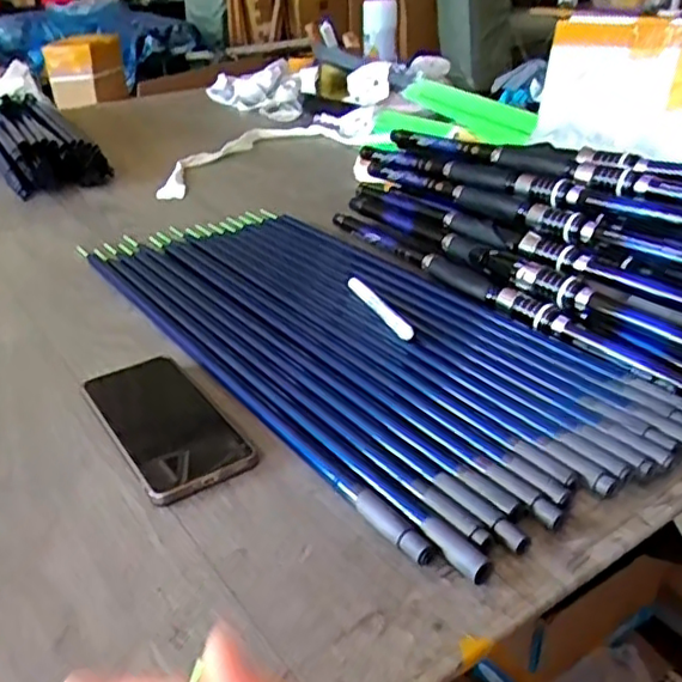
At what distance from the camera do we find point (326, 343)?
60.3cm

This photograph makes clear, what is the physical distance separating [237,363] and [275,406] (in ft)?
0.247

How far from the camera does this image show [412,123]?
128.4cm

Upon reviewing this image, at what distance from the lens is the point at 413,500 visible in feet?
1.417

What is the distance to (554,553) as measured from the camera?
40.3 cm

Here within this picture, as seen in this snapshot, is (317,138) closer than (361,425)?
No

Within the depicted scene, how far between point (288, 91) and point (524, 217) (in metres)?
0.967

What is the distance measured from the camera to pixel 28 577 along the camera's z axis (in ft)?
1.340

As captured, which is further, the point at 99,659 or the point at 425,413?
the point at 425,413

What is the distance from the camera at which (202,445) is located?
49.6 cm

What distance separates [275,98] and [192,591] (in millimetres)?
1313

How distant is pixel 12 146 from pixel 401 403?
2.715 feet

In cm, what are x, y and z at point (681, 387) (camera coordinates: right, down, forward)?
(24.7, 3.3, 51.9)

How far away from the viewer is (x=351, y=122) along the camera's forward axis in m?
1.340

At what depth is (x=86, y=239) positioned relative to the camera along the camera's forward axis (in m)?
0.871

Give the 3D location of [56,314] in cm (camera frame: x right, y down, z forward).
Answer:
(-27.7, -2.6, 69.6)

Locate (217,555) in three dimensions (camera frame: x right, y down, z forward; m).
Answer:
(-0.072, 0.125, 0.415)

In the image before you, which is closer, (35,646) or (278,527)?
(35,646)

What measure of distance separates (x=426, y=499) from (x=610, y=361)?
0.217 metres

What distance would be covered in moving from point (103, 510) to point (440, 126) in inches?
37.98

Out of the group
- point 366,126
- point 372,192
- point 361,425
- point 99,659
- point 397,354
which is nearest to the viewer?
point 99,659

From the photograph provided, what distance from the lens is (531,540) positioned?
40.6cm

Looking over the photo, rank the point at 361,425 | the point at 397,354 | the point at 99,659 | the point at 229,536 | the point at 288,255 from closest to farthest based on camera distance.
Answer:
the point at 99,659
the point at 229,536
the point at 361,425
the point at 397,354
the point at 288,255
